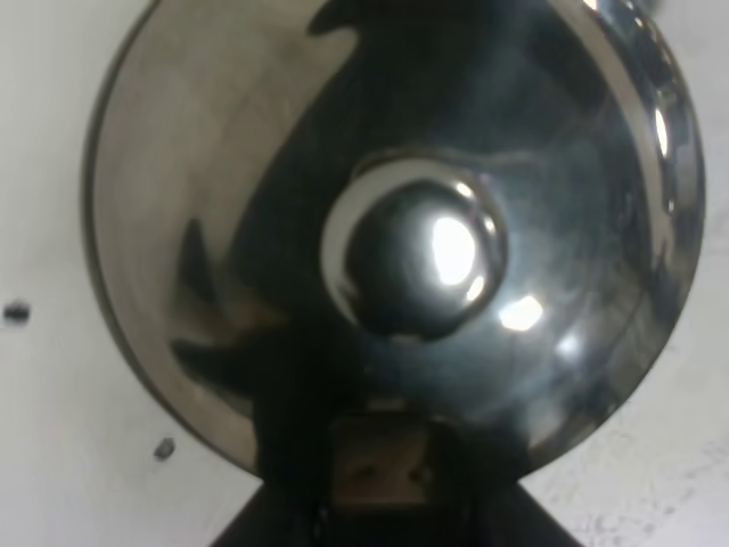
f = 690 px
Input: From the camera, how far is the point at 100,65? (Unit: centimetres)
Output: 27.5 cm
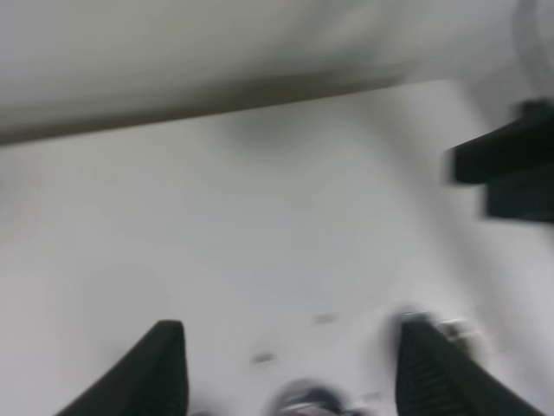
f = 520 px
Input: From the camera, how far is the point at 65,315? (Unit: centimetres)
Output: 29.9 cm
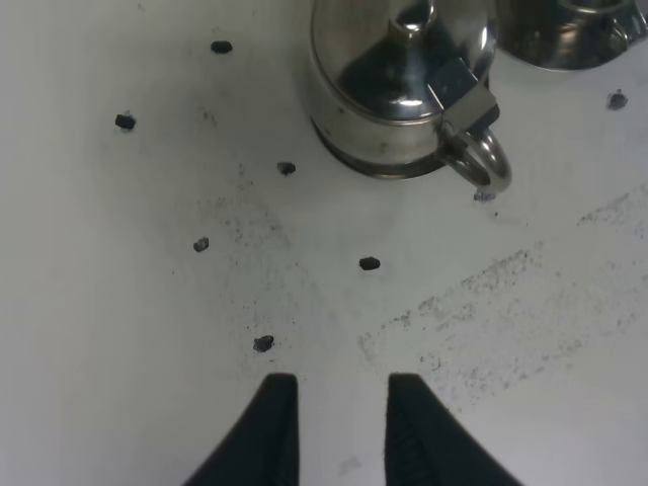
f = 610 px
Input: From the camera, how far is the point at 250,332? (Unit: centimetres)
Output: 31.8 cm
